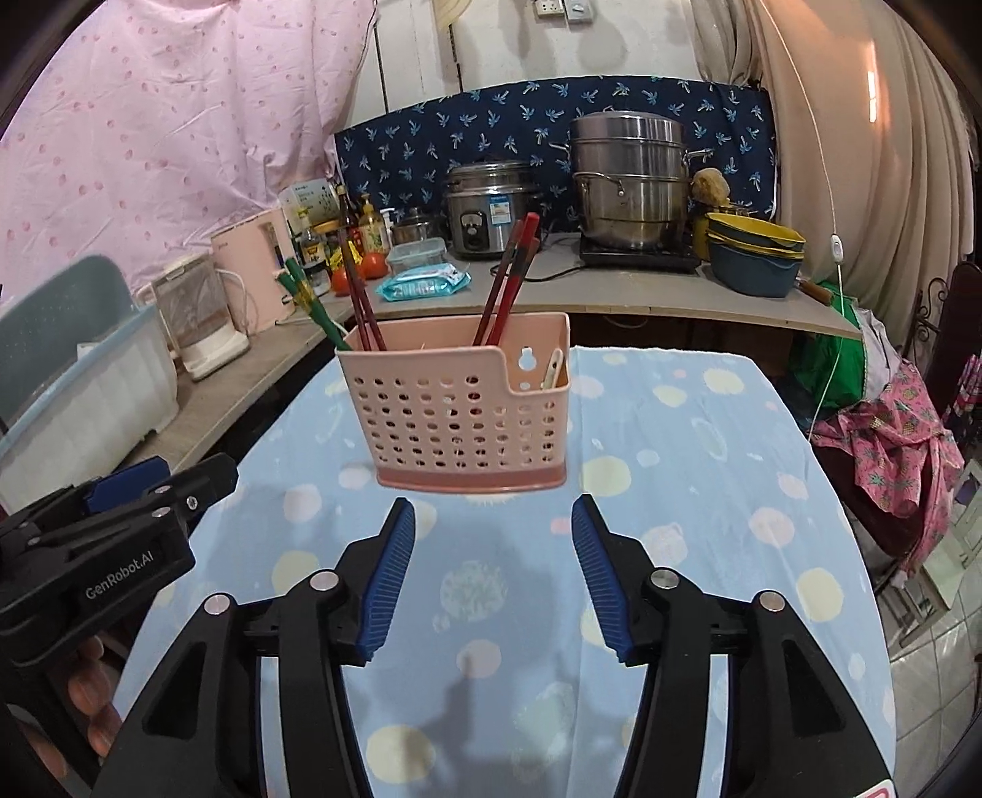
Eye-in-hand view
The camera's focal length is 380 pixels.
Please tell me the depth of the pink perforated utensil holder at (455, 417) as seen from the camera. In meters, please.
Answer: Close to 0.300 meters.
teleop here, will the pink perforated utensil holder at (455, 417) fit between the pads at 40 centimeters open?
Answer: Yep.
